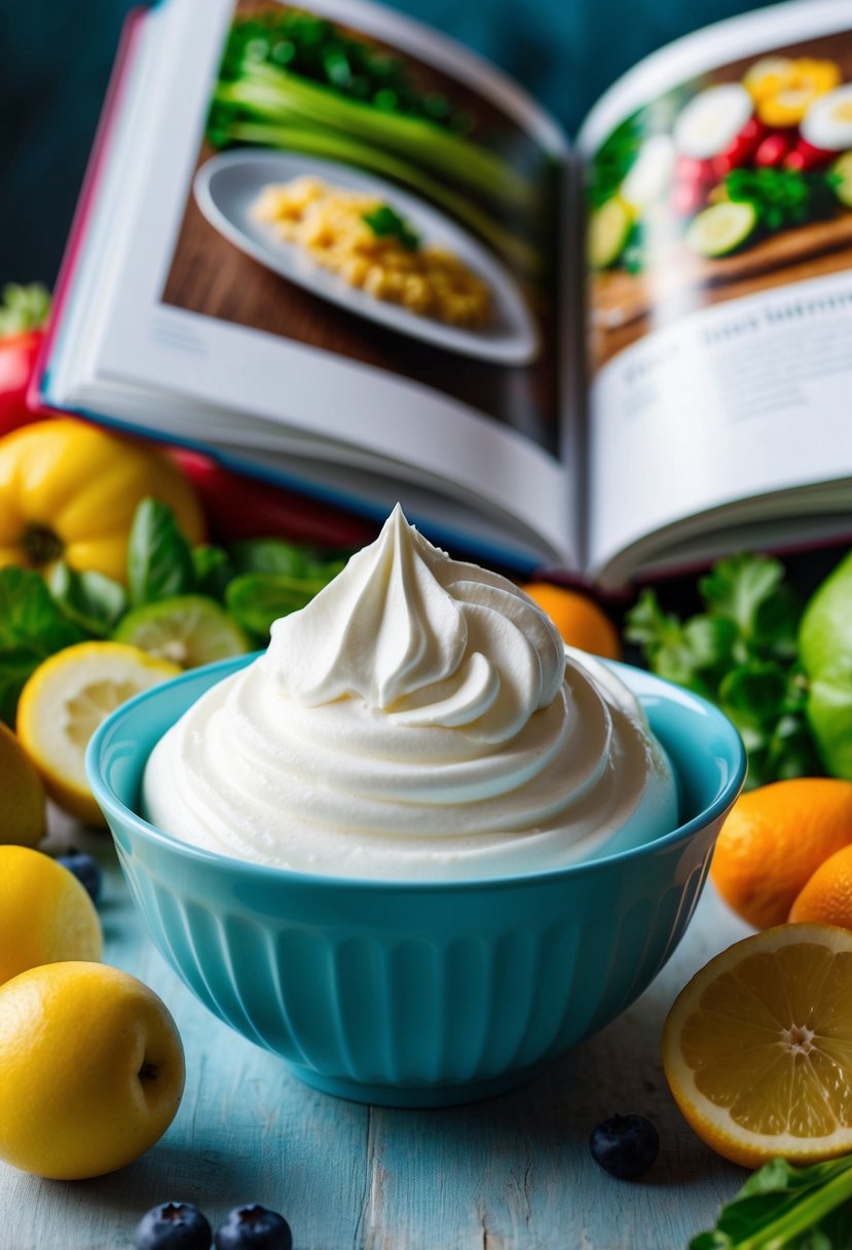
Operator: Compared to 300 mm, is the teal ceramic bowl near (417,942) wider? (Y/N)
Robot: N
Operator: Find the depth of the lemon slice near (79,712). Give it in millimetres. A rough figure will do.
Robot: about 633 mm
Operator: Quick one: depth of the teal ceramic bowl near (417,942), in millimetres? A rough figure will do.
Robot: about 493 mm
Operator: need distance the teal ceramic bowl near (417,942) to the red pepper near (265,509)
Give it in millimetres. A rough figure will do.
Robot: about 301 mm
